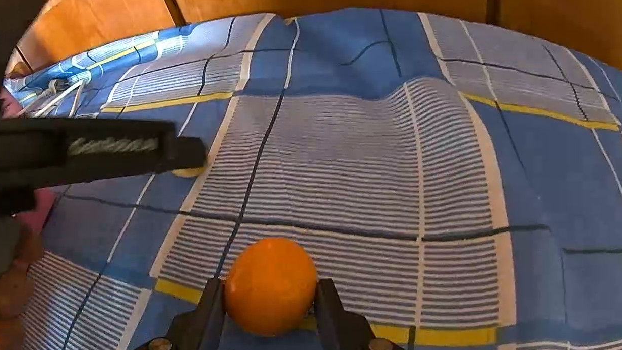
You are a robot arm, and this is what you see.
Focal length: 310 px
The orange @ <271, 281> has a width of 0.034 metres.
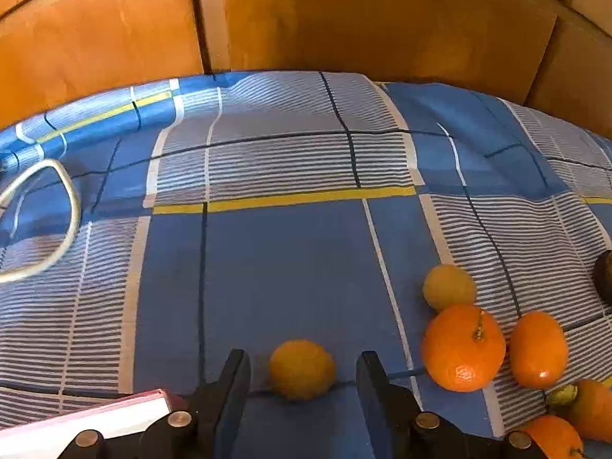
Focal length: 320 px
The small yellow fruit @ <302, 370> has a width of 0.027 metres.
